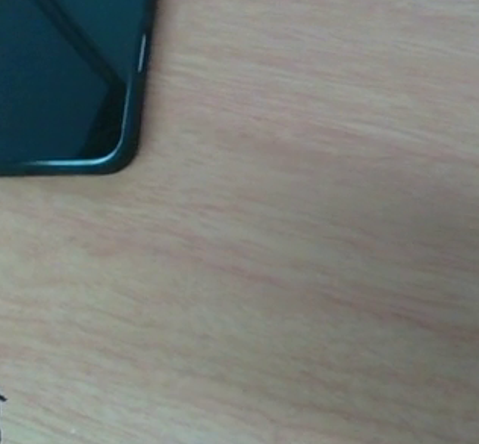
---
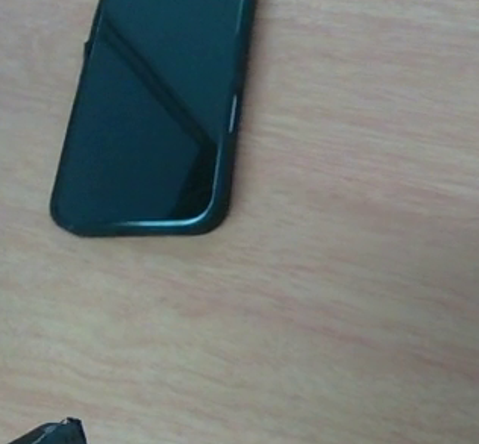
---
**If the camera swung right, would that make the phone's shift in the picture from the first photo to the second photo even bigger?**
no

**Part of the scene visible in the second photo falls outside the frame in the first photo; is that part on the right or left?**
left

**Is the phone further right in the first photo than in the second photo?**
no

